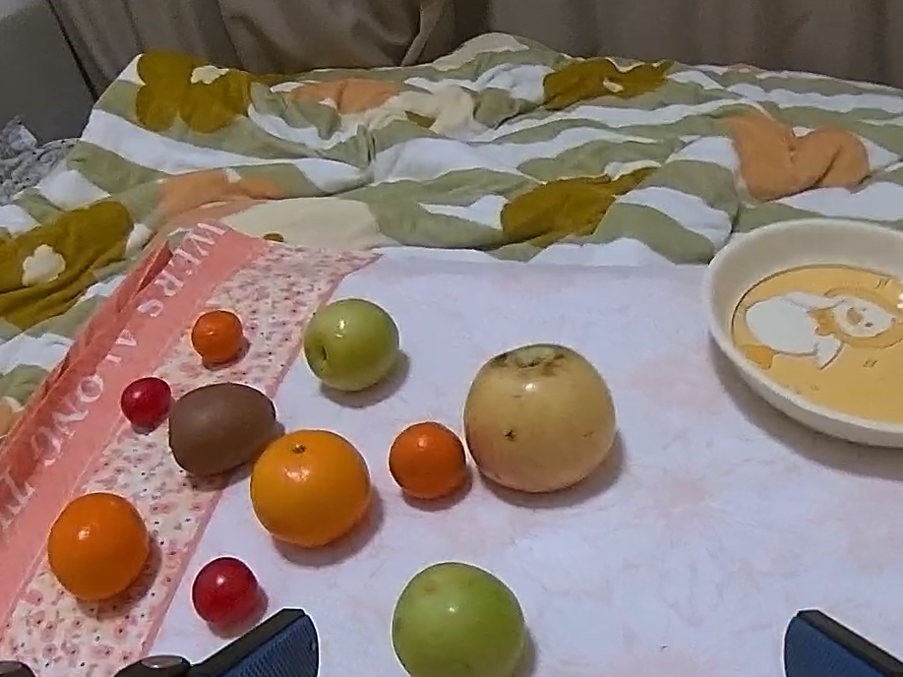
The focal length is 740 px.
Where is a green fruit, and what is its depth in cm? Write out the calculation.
Pixel: (455, 617)
Opposite edges: (391, 629), (524, 629)
Size in pixels = 524 − 391 = 133 px
Real size ≈ 5.2 cm
Distance from the camera = focal length × real size / size in pixels = 740 × 5.2 / 133 = 28.9 cm
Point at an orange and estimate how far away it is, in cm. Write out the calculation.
Pixel: (308, 479)
Opposite edges: (278, 439), (342, 535)
Size in pixels = √((342 − 278)² + (535 − 439)²) = 115 px
Real size ≈ 5.5 cm
Distance from the camera = focal length × real size / size in pixels = 740 × 5.5 / 115 = 35.4 cm
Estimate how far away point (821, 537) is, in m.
0.329
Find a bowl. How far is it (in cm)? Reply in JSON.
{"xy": [892, 372], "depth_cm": 39.3}
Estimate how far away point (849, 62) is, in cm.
131.6
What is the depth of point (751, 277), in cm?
44.9
